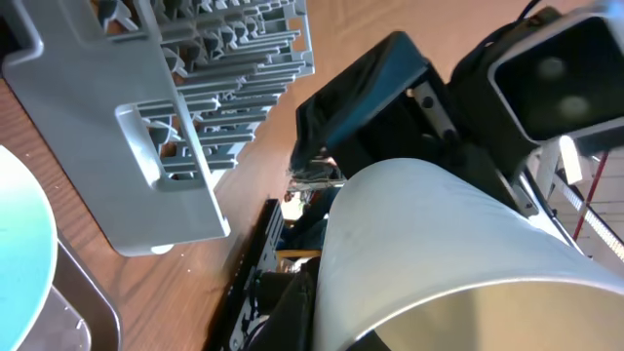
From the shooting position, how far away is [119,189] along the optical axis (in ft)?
0.74

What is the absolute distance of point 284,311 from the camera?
68 mm

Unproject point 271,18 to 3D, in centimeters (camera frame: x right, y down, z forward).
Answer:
(-8.1, -29.5, 58.6)

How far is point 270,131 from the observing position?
2.246ft

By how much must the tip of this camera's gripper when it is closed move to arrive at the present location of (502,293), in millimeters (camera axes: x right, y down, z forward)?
(58, 2, 1)

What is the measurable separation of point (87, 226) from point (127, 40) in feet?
0.48

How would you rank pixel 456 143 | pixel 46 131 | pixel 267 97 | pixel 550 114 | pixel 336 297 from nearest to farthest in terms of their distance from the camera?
1. pixel 336 297
2. pixel 550 114
3. pixel 456 143
4. pixel 46 131
5. pixel 267 97

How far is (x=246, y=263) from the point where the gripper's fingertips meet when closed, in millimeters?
440

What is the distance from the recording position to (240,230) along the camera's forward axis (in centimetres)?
51.3

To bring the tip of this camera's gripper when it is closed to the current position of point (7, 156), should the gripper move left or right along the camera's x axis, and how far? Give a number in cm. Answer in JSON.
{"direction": "left", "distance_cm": 13.7}

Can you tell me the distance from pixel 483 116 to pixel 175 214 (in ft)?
0.69

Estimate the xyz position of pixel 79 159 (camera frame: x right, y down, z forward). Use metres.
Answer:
(-0.160, -0.012, 0.213)

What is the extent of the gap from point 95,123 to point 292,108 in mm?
696

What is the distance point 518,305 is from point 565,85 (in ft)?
0.30

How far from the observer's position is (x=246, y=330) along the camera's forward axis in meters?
0.45

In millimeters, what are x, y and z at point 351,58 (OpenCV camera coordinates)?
(93, -297, 800)

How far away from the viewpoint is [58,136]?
205 mm

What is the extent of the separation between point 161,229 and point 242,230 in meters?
0.28

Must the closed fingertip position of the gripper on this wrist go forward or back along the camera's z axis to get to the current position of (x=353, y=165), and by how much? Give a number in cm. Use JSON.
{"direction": "forward", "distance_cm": 7.5}

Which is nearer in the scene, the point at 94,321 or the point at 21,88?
the point at 21,88

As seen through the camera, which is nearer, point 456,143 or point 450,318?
point 450,318

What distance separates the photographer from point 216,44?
0.41 m

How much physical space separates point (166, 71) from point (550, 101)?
0.636 ft

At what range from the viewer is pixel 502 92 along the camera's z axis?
0.469 ft

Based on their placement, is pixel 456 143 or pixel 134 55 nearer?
pixel 456 143

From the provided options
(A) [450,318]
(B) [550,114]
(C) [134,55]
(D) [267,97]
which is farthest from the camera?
(D) [267,97]

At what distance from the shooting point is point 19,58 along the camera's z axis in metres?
0.18
